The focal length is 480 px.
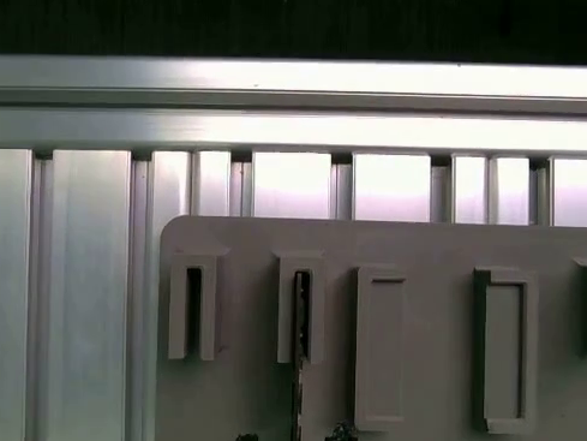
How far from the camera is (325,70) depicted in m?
0.192

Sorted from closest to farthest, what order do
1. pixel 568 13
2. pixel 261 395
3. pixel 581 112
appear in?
pixel 261 395 → pixel 581 112 → pixel 568 13

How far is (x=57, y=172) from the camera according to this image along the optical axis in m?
0.182

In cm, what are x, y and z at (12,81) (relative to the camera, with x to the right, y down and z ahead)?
(-11.0, -5.5, 18.2)

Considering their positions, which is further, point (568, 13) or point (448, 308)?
point (568, 13)

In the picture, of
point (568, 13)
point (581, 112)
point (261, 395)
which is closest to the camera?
point (261, 395)

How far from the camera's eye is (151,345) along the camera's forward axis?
0.585ft

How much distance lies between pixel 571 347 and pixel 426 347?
2.21 inches

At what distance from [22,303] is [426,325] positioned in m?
0.157

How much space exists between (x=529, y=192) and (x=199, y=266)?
0.136 m

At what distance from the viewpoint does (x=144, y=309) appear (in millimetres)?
180

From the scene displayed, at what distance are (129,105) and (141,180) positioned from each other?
0.030 m

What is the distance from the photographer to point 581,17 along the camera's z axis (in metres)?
1.095

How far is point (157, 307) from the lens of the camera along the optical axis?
17.9cm

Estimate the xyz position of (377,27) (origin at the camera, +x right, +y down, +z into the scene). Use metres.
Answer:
(0.176, -0.409, 1.049)

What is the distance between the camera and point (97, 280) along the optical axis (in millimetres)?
179

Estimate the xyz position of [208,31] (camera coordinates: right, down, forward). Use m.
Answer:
(-0.180, -0.395, 1.012)

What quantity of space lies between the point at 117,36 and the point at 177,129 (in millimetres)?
941

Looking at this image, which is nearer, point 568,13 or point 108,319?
point 108,319

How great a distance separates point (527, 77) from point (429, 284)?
3.63 inches

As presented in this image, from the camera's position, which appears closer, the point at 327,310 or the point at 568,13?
the point at 327,310

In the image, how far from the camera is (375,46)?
104.5 centimetres

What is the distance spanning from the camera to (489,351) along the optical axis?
6.83 inches
